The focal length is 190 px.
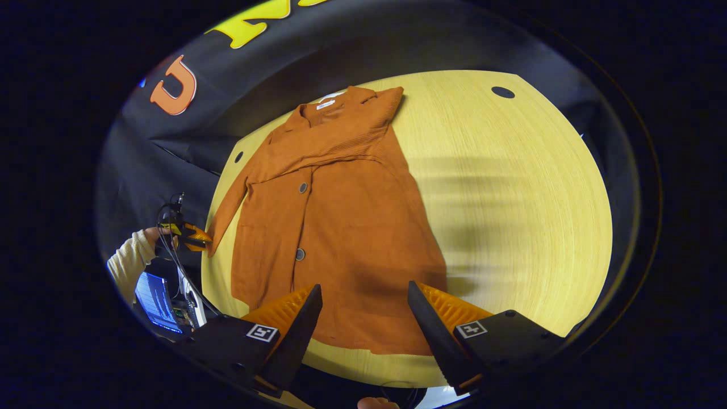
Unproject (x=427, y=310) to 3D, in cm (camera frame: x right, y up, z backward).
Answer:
(4.1, -7.4, -9.5)

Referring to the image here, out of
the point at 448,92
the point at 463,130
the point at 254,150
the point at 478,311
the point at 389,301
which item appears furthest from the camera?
the point at 254,150

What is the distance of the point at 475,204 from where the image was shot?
19.6 centimetres

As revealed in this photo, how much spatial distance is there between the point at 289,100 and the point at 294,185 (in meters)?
0.36

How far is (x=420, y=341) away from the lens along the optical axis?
15.4 centimetres

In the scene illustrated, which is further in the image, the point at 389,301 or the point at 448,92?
the point at 448,92

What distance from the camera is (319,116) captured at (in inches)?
15.64

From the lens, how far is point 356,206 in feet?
0.84

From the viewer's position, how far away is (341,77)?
0.37 meters

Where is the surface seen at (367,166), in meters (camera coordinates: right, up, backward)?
(0.004, 0.076, -0.277)

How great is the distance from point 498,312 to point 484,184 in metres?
0.18

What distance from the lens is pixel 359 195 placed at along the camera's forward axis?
260 mm

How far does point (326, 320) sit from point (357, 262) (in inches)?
4.31

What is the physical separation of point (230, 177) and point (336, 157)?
1.640ft

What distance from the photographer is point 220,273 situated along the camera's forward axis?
14.80 inches

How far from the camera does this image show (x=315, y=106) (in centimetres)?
42.0

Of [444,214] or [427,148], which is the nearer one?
[444,214]

